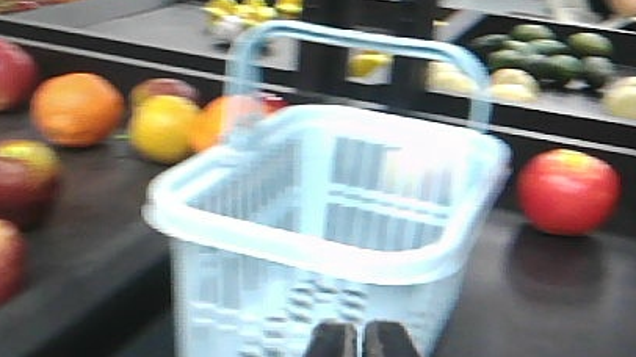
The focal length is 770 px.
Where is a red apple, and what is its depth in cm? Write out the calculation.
Position in the image: (569, 190)
Edges: (517, 191), (619, 191)
Apparent size = 619 - 517 = 102 px
Actual size ≈ 10.9 cm
Distance from the camera = focal length × actual size / apparent size = 770 × 10.9 / 102 = 82.3 cm
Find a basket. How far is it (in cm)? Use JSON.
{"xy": [339, 213], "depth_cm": 72.4}
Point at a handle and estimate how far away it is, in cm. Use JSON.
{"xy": [248, 46], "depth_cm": 57.7}
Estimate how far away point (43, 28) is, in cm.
128.2
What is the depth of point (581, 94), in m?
1.43
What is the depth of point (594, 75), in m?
1.45
